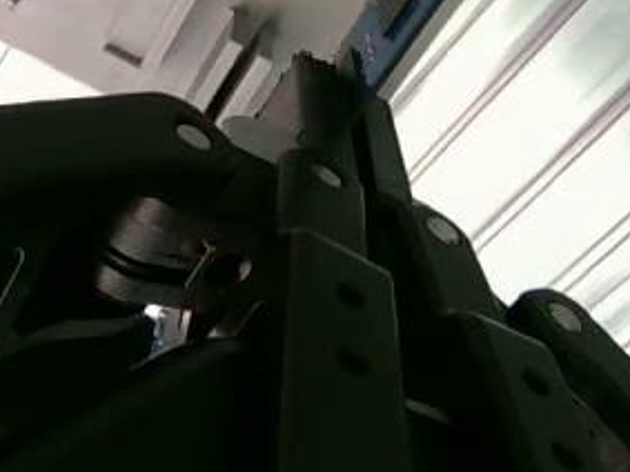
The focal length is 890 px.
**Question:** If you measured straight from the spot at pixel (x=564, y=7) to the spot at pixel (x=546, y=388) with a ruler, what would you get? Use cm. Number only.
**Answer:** 21.0

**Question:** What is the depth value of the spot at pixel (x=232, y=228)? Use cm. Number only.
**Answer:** 11.5

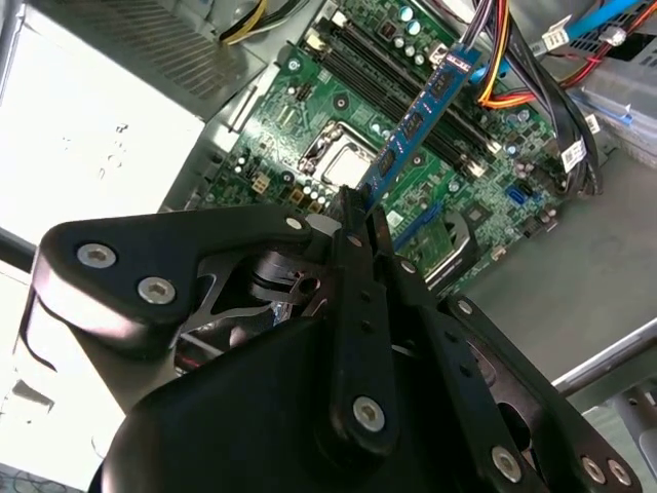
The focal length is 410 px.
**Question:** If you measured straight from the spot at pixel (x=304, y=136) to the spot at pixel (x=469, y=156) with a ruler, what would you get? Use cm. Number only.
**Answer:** 12.8

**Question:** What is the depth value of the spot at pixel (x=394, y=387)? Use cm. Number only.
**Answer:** 7.4

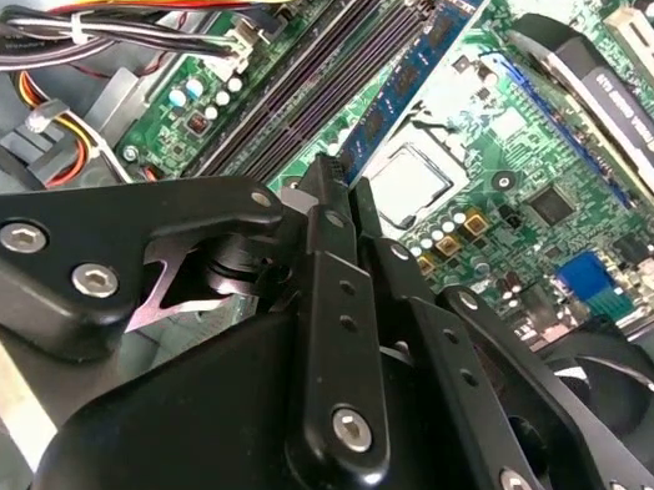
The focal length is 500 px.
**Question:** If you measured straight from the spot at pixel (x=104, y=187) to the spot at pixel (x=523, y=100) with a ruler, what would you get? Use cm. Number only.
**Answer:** 20.1

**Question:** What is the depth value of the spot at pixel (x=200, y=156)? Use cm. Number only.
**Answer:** 23.5

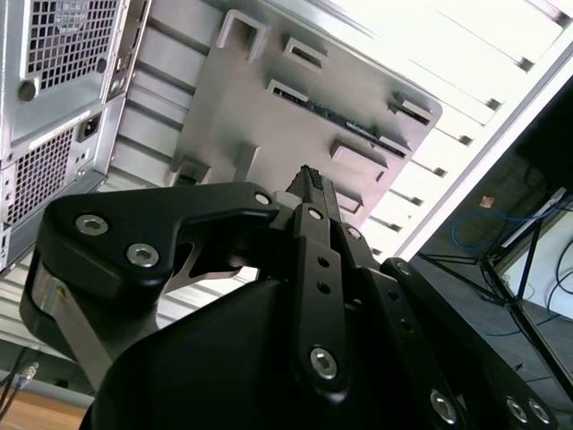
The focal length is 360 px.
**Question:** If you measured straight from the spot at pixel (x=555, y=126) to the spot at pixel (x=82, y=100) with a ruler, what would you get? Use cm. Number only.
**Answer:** 130.5

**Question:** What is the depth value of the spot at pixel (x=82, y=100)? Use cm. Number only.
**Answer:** 25.5

